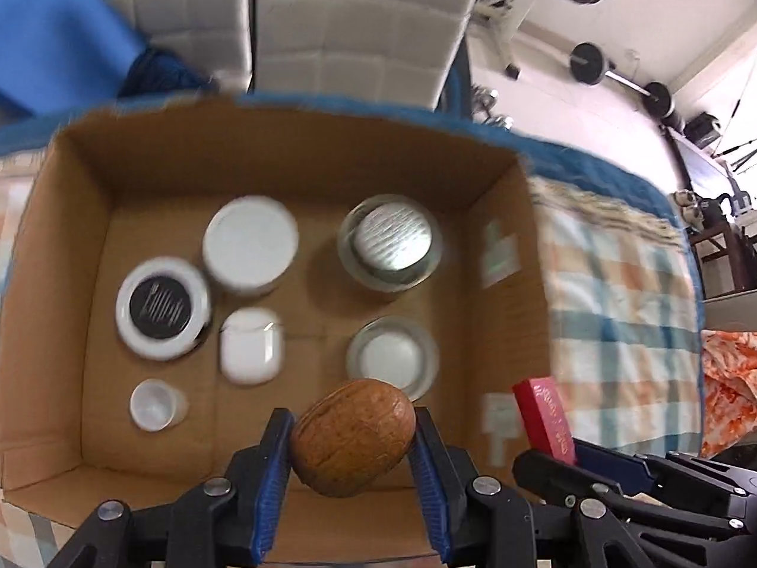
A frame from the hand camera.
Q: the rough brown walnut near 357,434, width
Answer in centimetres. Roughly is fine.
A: 3 cm or so.
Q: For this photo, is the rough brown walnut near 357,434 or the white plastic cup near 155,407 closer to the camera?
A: That's the rough brown walnut.
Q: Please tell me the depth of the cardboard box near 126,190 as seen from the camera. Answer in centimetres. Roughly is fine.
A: Estimated at 26 cm.
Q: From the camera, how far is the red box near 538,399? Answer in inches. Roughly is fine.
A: Its depth is about 6 in.
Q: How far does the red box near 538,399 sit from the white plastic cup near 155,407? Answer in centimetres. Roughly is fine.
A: roughly 22 cm
